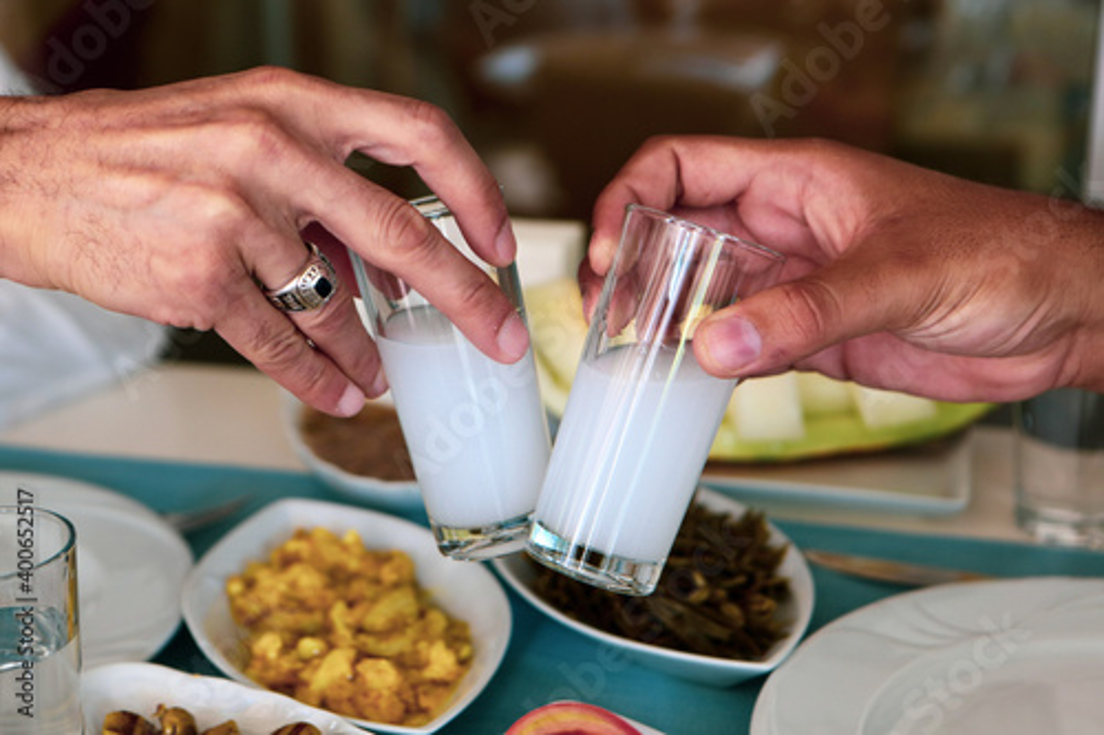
Input: Looking at this photo, what's the depth of the tall drinking glass at (643,405)?
(A) 105.3cm
(B) 62.5cm
Output: B
Input: Please determine whether the knife at (893,570) is closer to the camera than the silver ring.
(A) Yes
(B) No
Output: B
Input: what depth is the fried cauliflower dish at
(A) 128.7cm
(B) 72.6cm
(C) 228.0cm
Output: B
Input: Of the white bowl at (376,533) and the surface at (257,182), is the latter farther from the camera?
(A) No
(B) Yes
Output: A
Input: How far is the surface at (193,462) from me, looking through this camera?
(A) 62.5cm
(B) 204.3cm
(C) 137.7cm
(D) 92.8cm
Output: D
Input: Guess how far the surface at (283,519) is from the lens.
(A) 152.9cm
(B) 81.4cm
Output: B
Input: How far from the camera would you say the surface at (98,433) is?
(A) 66.2cm
(B) 96.7cm
Output: B
